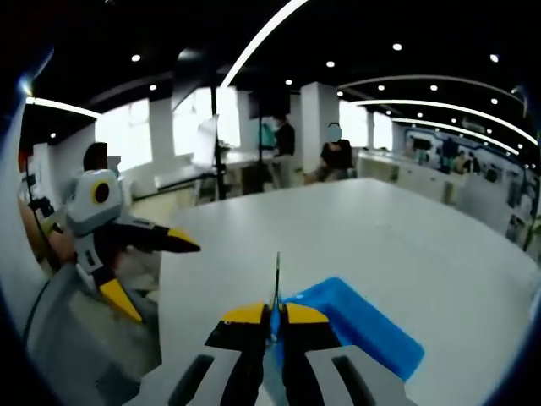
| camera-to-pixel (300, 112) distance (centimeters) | 390.5 |
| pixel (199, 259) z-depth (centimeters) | 36.1 |
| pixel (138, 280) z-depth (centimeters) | 60.7 |
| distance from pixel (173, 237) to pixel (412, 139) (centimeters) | 551.9 |
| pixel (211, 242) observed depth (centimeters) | 42.5 |
